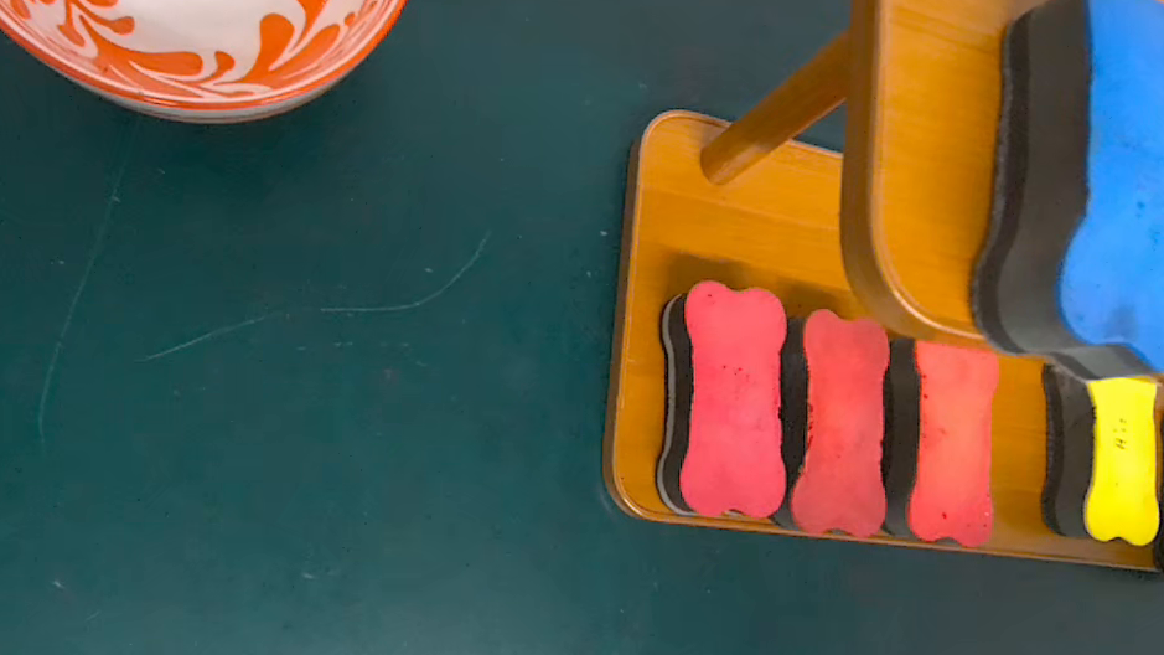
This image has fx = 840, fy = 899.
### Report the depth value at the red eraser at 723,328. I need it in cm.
Roughly 27.2 centimetres

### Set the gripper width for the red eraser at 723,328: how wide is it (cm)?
Roughly 3.5 centimetres

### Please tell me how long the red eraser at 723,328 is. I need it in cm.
Roughly 6.9 centimetres

